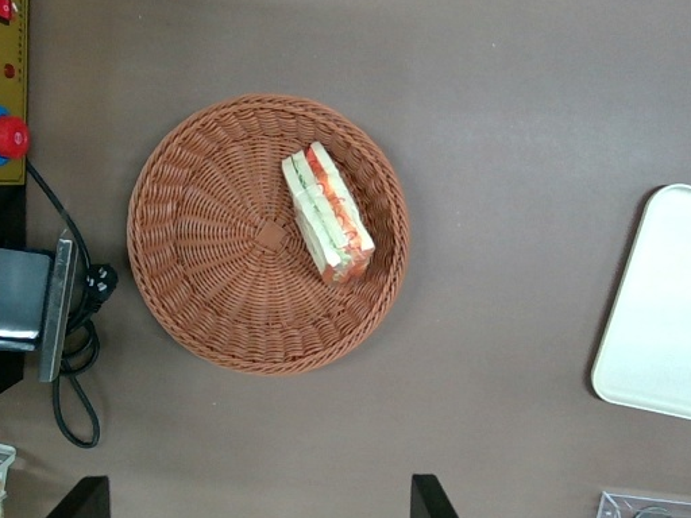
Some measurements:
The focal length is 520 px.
Q: the surface at column 427, row 511 vs the surface at column 420, row 397, which is further away
A: The surface at column 420, row 397 is the farther one.
Q: What is the true 3D distance from the surface at column 471, row 358 to the surface at column 427, row 511? Round it.
A: The distance is about 52 cm.
Q: need distance the surface at column 420, row 397 to the surface at column 26, row 115
Round it.
A: About 55 cm, straight-line.
Q: If I'm looking through this camera, how far away is the surface at column 315, row 377? Round it.
A: Somewhere near 62 cm.
Q: I'd like the distance from the camera to the surface at column 302, row 389. Round it.
A: Maybe 62 cm.
Q: What is the depth value of the surface at column 26, row 115? Round it.
A: Around 56 cm.
Q: Is the surface at column 489, row 321 nearer than 100 cm to the camera or not?
A: yes
